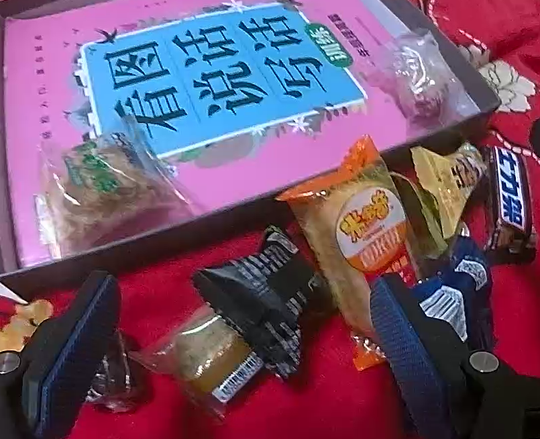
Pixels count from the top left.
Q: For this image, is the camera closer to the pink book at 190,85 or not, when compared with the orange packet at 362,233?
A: Nope
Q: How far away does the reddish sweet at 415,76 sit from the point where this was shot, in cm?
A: 22.7 centimetres
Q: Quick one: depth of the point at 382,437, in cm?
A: 16.8 centimetres
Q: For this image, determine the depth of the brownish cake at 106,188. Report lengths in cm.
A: 17.1 centimetres
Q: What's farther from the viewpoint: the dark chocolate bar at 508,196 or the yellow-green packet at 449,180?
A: The dark chocolate bar
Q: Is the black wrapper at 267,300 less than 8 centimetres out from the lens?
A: Nope
